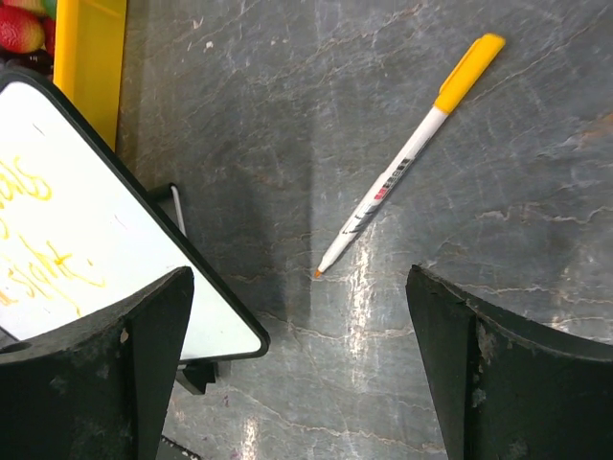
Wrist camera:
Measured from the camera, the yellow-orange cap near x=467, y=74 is 0.197 m away.
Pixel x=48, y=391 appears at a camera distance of 0.065 m.
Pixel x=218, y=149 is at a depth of 0.300 m.
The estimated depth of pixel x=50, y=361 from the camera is 0.066 m.
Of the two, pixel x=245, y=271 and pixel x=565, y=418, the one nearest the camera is pixel x=565, y=418.
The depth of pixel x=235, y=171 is 0.292 m.
